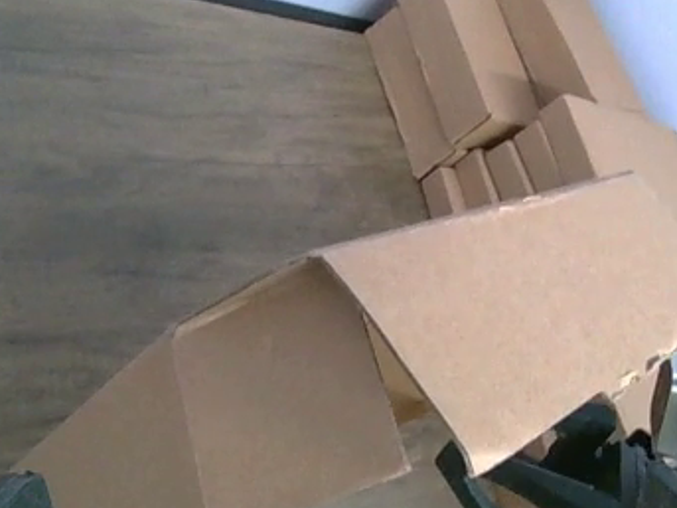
Question: Which one is more distant from the lens: the spot at pixel (423, 499) or the spot at pixel (322, 319)?
Answer: The spot at pixel (423, 499).

Question: Can you estimate how far the spot at pixel (423, 499) is from the spot at pixel (356, 180)?
Answer: 285mm.

Question: Checking: how far is the spot at pixel (235, 473) from my camera right now?
Answer: 206mm.

Question: How much distance separates the camera from the spot at pixel (413, 153)?
Answer: 774mm.

Question: What's the spatial distance between the spot at pixel (164, 133) and the spot at pixel (413, 153)?
Answer: 274mm.

Question: Give the depth of the spot at pixel (533, 186) relative to the camera.
Answer: 700mm.

Question: What's the range from the camera to the spot at pixel (164, 133)?
Answer: 597mm.

